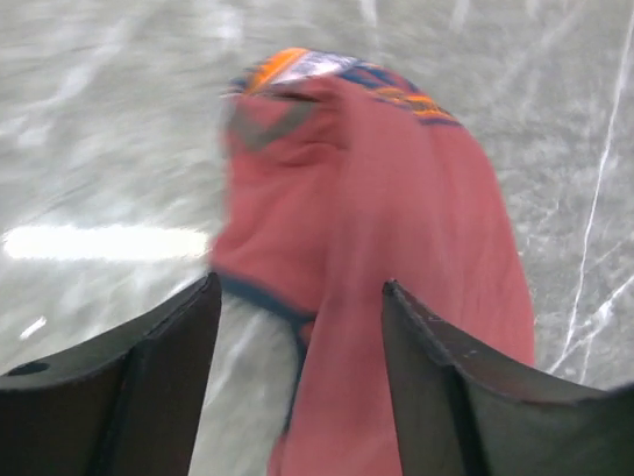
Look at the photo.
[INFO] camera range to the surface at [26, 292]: 28.1 cm
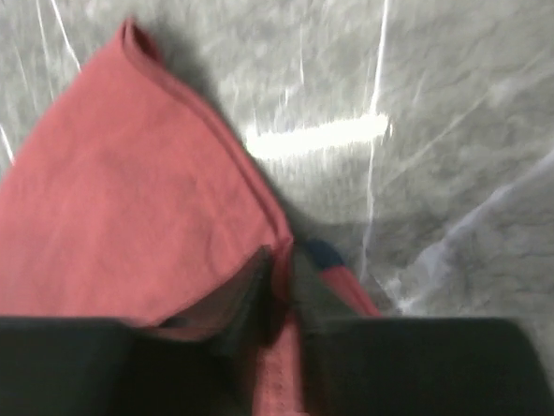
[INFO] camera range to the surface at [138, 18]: 18.4 cm
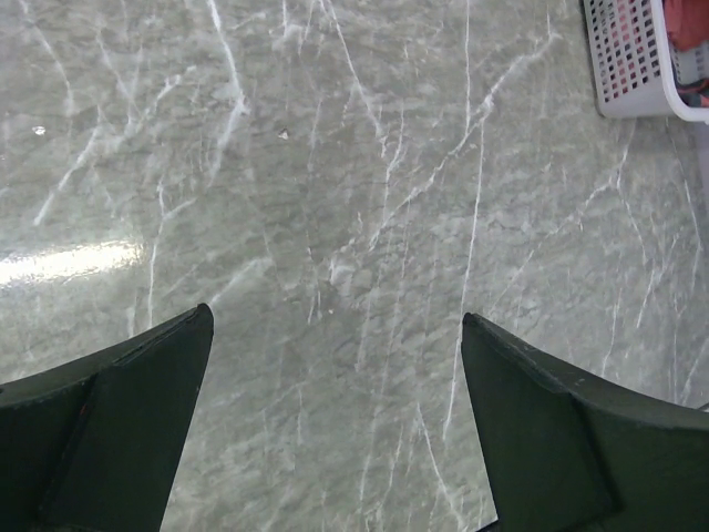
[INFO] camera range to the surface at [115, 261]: 31.9 cm
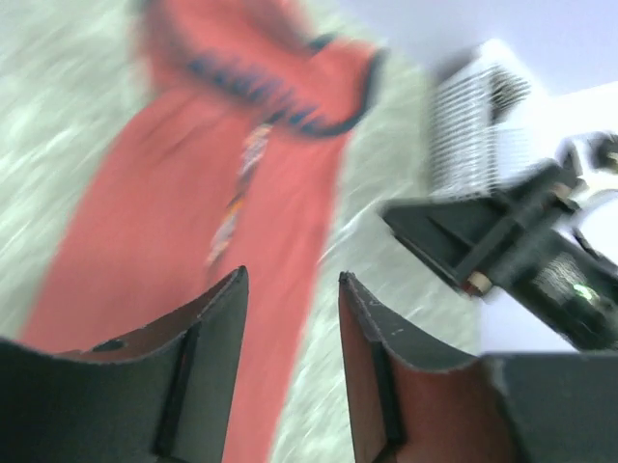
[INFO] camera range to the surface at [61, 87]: 27.4 cm
